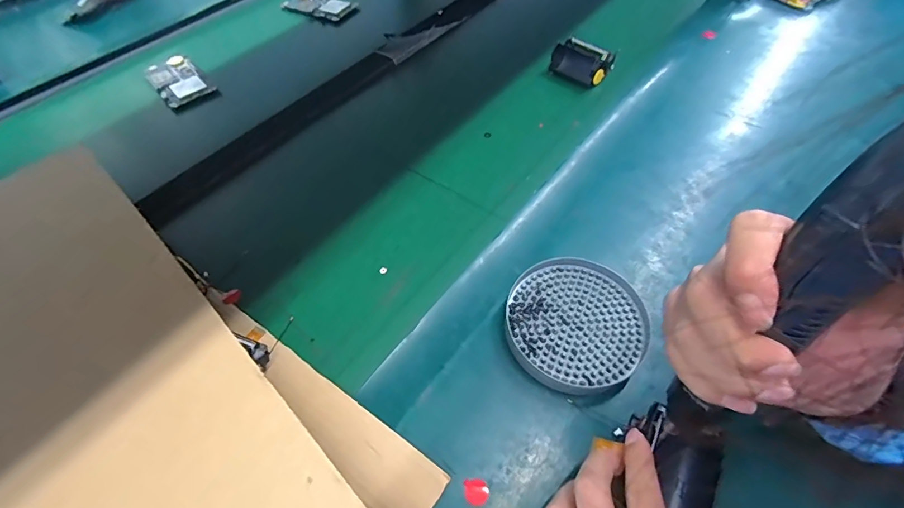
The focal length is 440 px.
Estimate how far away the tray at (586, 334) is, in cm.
36.2
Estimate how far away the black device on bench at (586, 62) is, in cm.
58.6
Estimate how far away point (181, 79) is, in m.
0.605
